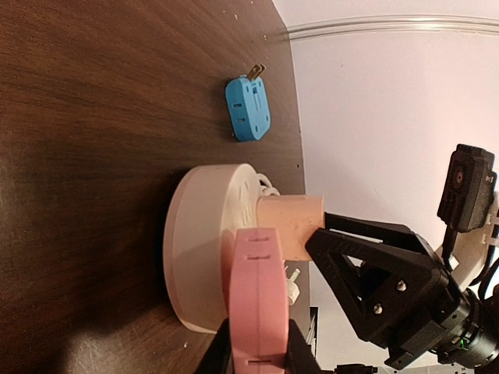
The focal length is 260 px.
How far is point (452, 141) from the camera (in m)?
0.49
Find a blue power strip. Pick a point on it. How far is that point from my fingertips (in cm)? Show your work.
Where the fingertips would meet: at (259, 330), depth ~ 9.3 cm
Blue power strip: at (245, 93), depth ~ 20.2 cm
Forward = object depth - fingertip depth = 20.2 - 9.3 = 10.9 cm
Right of the fingertips ~ -1.0 cm
Down from the fingertips ~ -13.5 cm
Straight-line distance = sqrt(forward**2 + right**2 + down**2) = sqrt(10.9**2 + (-1.0)**2 + (-13.5)**2) = 17.4 cm
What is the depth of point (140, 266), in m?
0.11
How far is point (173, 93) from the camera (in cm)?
13.8
